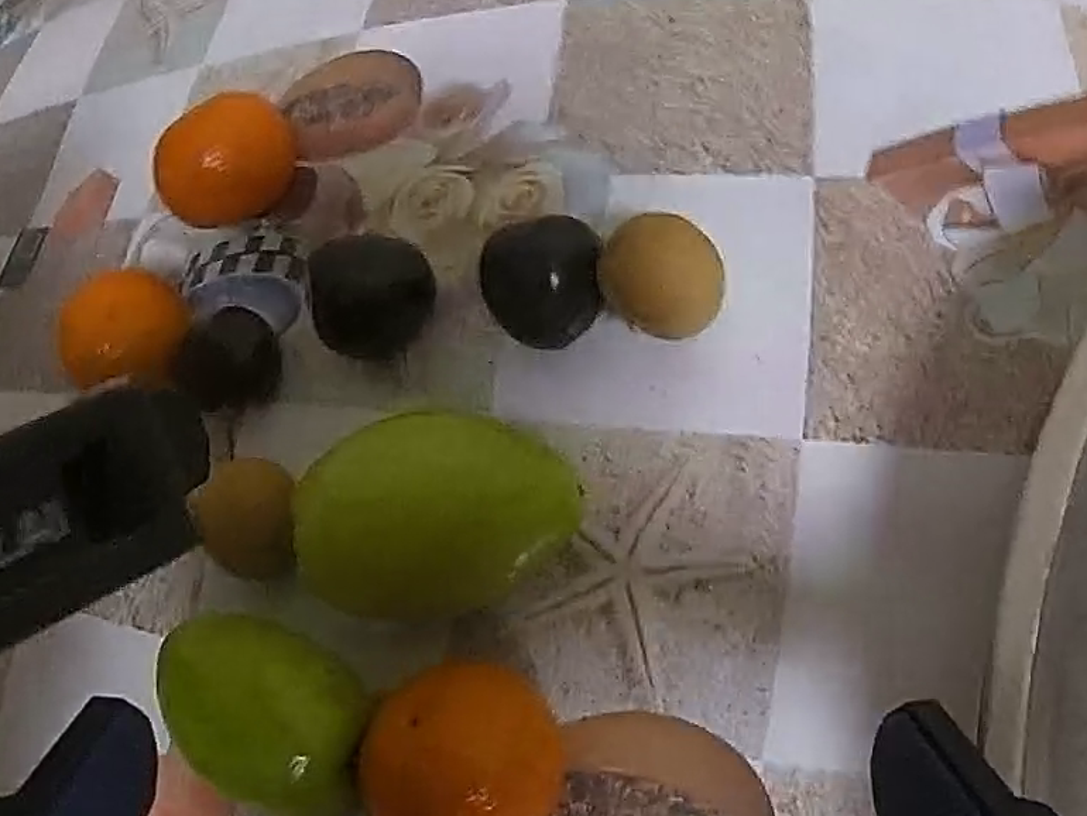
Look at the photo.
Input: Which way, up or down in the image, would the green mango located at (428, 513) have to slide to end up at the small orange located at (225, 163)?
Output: up
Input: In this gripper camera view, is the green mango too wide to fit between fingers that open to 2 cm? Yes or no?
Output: yes
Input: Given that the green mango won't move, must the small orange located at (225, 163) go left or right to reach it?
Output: right
